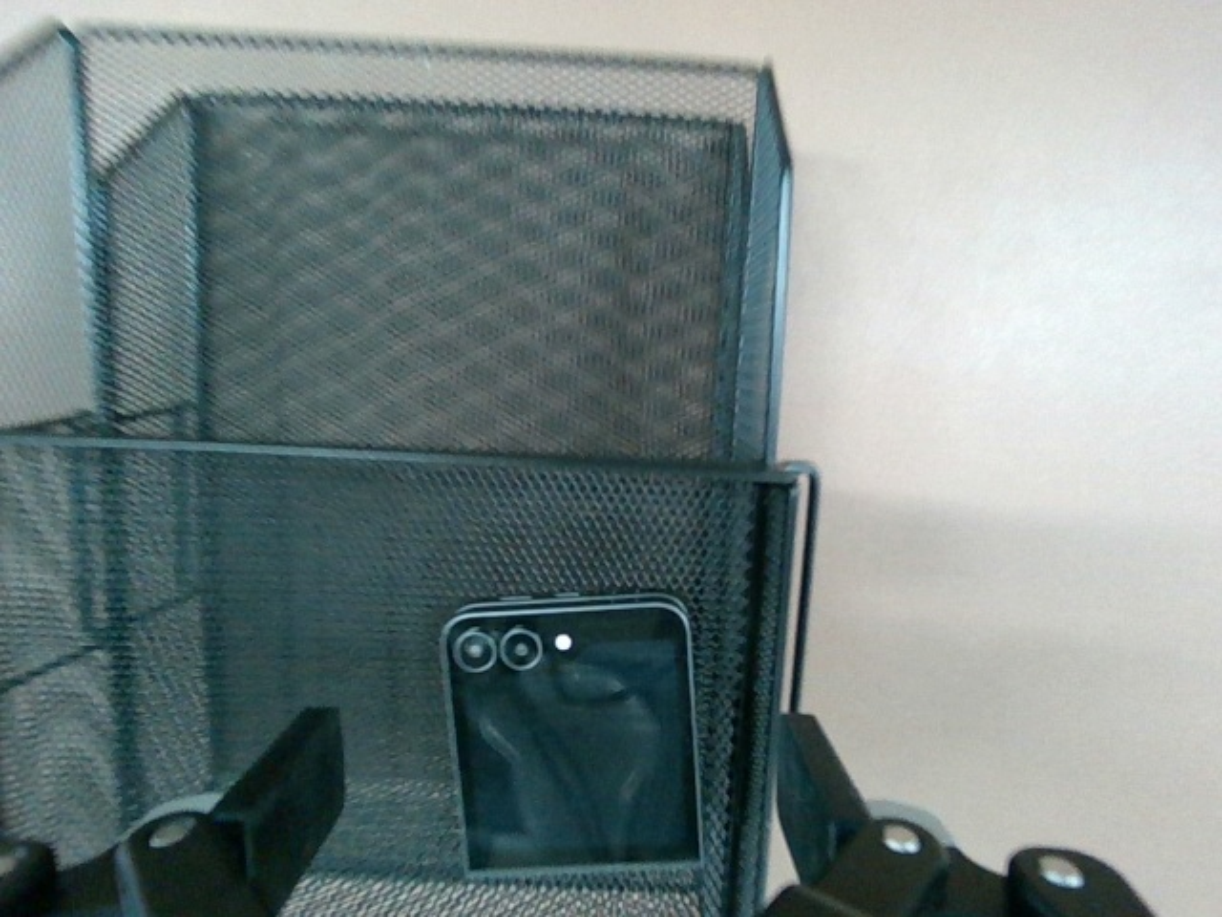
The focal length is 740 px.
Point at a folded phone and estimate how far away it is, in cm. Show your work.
Pixel: (569, 736)
Endpoints: (563, 600), (582, 867)
Size in the image = sqrt((582 - 563)**2 + (867 - 600)**2) = 268 px
Actual size ~ 8.2 cm
Distance from the camera = focal length * actual size / size in the image = 740 * 8.2 / 268 = 22.6 cm
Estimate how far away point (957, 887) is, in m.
0.101
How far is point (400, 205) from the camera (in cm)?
32.7
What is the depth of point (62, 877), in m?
0.104
